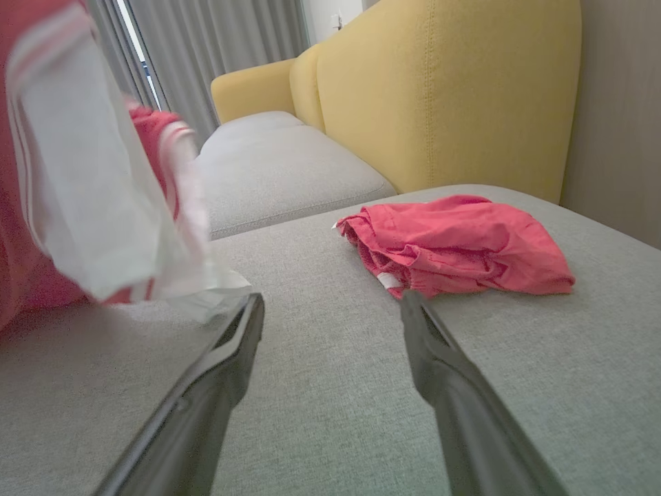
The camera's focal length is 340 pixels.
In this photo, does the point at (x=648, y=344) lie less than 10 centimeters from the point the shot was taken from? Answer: no
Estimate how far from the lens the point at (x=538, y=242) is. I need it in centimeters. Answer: approximately 26.6 centimeters
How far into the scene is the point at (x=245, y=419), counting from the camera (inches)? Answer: approximately 7.7 inches
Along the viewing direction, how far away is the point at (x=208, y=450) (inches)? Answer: approximately 2.5 inches
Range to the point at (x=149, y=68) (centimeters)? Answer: approximately 320.7 centimeters
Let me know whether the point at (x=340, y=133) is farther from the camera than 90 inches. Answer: no
